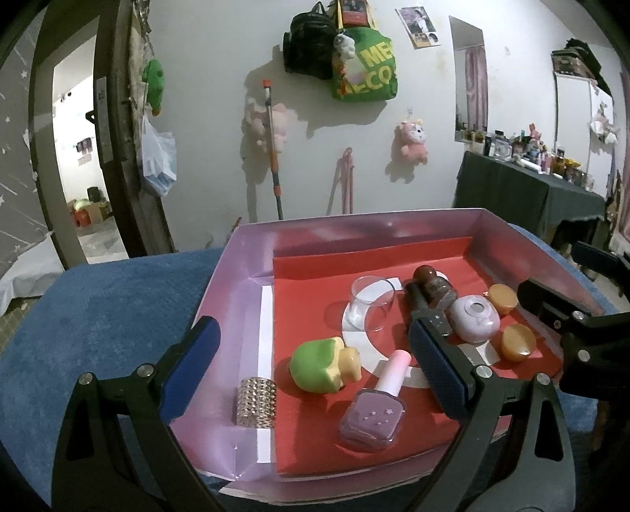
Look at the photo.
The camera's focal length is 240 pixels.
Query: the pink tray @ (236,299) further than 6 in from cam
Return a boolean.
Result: true
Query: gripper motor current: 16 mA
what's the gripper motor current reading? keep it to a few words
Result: 16 mA
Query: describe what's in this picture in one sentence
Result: A gripper's view of a shallow pinkish-purple box with a red lining holding small items, set on a blue cloth in a room with bags and plush toys hung on a white wall.
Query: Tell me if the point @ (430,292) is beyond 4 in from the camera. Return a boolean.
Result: true
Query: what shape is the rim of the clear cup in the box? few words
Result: Round
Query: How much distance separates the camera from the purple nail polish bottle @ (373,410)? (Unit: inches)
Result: 4.7 in
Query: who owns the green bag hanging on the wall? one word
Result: Unknown
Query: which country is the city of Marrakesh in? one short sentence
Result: Marrakesh is in Morocco.
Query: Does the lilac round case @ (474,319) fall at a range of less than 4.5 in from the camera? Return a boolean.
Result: false
